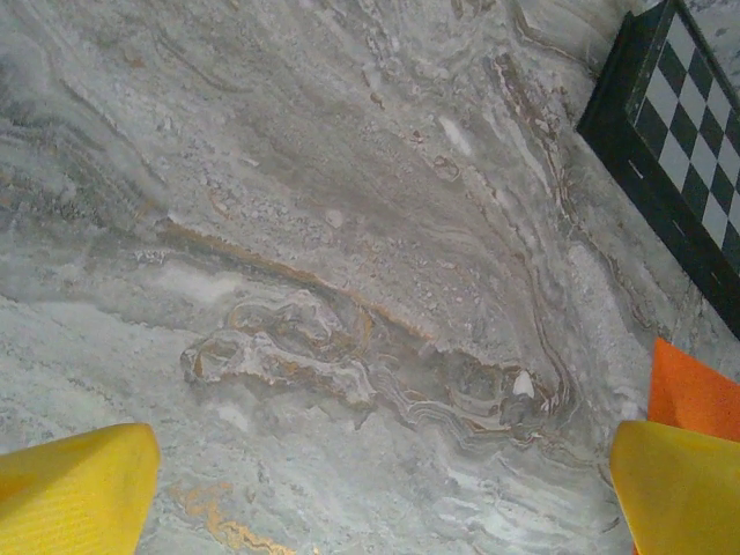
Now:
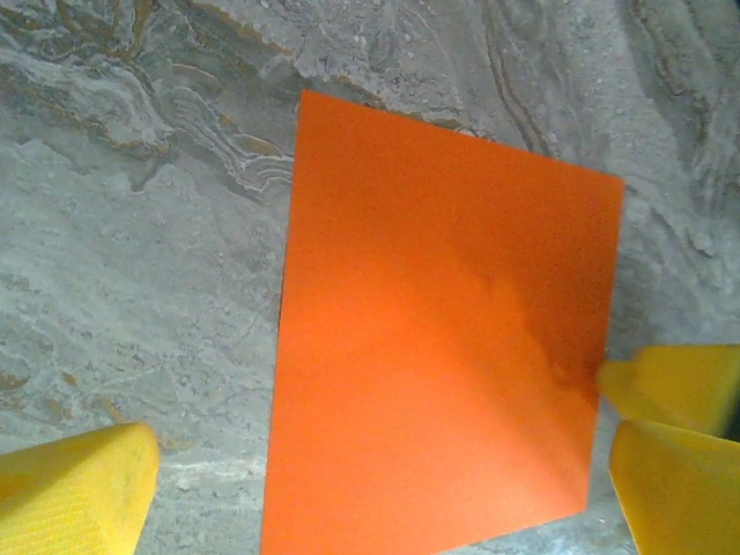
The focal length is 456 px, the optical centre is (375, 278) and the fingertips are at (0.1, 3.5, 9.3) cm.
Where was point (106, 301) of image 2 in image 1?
[337, 498]
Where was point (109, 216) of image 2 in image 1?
[343, 446]
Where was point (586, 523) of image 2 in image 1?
out of view
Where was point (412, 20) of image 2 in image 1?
[494, 309]
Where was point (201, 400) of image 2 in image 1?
out of view
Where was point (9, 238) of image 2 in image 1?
[298, 464]
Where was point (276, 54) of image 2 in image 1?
[427, 341]
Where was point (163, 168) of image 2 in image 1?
[370, 415]
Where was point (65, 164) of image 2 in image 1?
[326, 418]
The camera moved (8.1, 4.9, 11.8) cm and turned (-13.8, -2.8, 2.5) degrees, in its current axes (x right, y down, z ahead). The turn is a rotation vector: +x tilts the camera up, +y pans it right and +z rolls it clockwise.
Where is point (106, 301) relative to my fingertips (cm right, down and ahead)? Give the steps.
Same point in image 1: (337, 498)
Lens distortion: small
Corrected for the turn = (337, 498) rotated by (13.8, 2.8, -2.5) degrees = (368, 375)
Shift in x = 368 − 106 = 262 px
Pixels from centre = 368 − 375 = -7 px
Depth = (focal length × move right − pixels from centre × move ahead) / shift = (456 × 8.1 − (-7) × 11.8) / 262 = (3693.6 − (-82.6)) / 262 = 3776.2 / 262 = 14.4 cm
Right of the camera = (x − centre x) × depth / focal length = (106 − 375) × 14.4 / 456 = -8.5 cm
Down from the camera = (y − centre y) × depth / focal length = (301 − 278) × 14.4 / 456 = 0.7 cm
Offset = (right, down, depth) − fingertips = (-8.5, 0.7, 14.4) − (0.1, 3.5, 9.3) = (-8.6, -2.8, 5.1) cm
If I closed now, would that point be between the fingertips? no
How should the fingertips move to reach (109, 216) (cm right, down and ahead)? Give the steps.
Same point in image 1: (343, 446)
Lens distortion: small
Corrected for the turn = (343, 446) rotated by (13.8, 2.8, -2.5) degrees = (371, 330)
Shift in x = 371 − 109 = 262 px
Pixels from centre = 371 − 375 = -4 px
Depth = (focal length × move right − pixels from centre × move ahead) / shift = (456 × 8.1 − (-4) × 11.8) / 262 = (3693.6 − (-47.2)) / 262 = 3740.8 / 262 = 14.3 cm
Right of the camera ≈ -8.5 cm
Down from the camera ≈ -2.0 cm
Offset = (right, down, depth) − fingertips = (-8.5, -2.0, 14.3) − (0.1, 3.5, 9.3) = (-8.6, -5.5, 5.0) cm
If I closed now, would that point be between the fingertips? no
